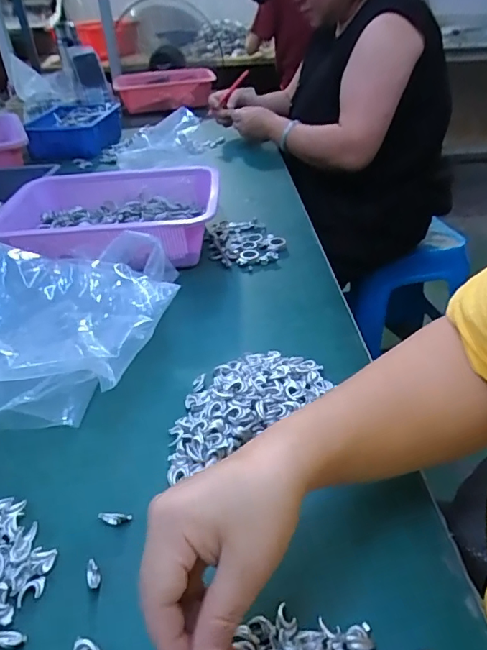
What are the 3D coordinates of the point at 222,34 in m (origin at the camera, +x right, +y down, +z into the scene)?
(-0.081, -1.102, 1.856)

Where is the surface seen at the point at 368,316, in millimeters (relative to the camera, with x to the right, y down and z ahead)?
(326, -22, 1271)

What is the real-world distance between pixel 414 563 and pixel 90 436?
0.904ft

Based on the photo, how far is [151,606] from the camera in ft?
0.75

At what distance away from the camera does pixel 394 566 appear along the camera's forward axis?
323 millimetres

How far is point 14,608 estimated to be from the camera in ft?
1.02

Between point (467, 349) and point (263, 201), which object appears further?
point (263, 201)

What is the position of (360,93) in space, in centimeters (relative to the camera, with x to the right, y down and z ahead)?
(21.4, -42.3, 89.1)

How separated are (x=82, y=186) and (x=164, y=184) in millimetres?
134

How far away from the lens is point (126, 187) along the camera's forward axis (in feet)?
2.53

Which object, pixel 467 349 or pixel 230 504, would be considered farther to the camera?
pixel 467 349

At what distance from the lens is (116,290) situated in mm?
537

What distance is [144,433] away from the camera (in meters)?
0.43

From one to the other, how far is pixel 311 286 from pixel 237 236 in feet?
0.58

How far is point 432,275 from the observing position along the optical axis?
122.2 centimetres

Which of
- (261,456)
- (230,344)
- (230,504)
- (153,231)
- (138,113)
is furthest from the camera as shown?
(138,113)

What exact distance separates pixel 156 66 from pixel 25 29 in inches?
53.43

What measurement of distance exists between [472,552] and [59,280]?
0.48 metres

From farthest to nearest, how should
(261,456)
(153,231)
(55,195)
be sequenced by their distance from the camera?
(55,195) → (153,231) → (261,456)

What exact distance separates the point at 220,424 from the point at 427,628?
19.2 cm

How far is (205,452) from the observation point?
0.39 meters

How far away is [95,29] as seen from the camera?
196.1 cm

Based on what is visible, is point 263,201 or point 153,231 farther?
point 263,201
